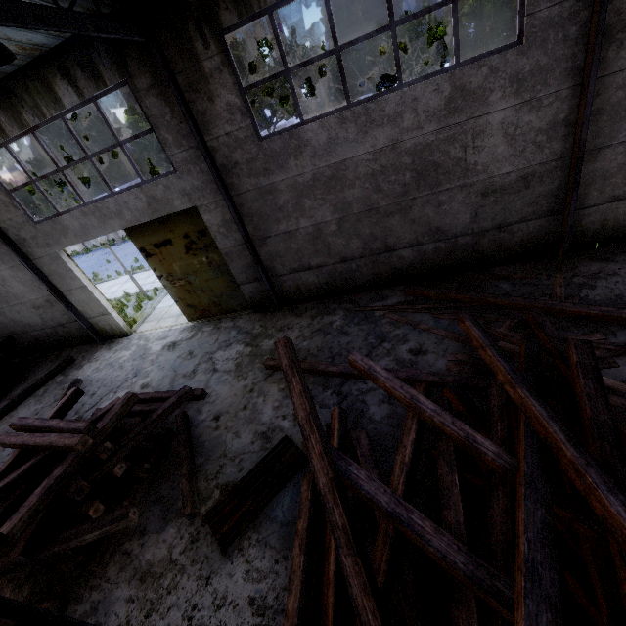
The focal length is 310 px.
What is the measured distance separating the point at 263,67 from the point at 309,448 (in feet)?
85.0

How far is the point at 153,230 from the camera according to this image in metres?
9.67

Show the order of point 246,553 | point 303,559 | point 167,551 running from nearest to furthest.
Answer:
point 303,559
point 246,553
point 167,551

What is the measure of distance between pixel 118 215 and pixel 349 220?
680 centimetres

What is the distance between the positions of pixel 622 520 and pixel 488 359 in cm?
250

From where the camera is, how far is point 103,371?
11094mm

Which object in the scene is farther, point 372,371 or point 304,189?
point 304,189

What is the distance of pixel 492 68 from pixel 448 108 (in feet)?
3.05

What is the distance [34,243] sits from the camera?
1034 cm

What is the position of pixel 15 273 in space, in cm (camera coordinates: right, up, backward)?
(-1076, 143, -1130)

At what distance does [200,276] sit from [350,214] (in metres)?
5.46

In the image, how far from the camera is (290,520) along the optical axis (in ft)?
17.1

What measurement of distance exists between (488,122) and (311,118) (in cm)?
382

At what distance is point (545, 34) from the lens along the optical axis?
18.9 ft

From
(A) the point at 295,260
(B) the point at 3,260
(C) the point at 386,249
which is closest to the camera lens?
(C) the point at 386,249

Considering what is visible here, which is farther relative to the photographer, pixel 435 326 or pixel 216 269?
pixel 216 269

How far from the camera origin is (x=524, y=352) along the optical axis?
535 centimetres

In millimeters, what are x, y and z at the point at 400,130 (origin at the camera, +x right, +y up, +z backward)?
(1952, 4068, -6980)

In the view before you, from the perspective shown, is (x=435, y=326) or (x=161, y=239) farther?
(x=161, y=239)

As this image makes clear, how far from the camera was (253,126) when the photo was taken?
7391mm

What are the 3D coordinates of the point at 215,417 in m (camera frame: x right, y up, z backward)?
(-2.36, -2.53, -7.60)

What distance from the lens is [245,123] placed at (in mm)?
7316

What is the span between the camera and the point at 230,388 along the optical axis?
823 cm
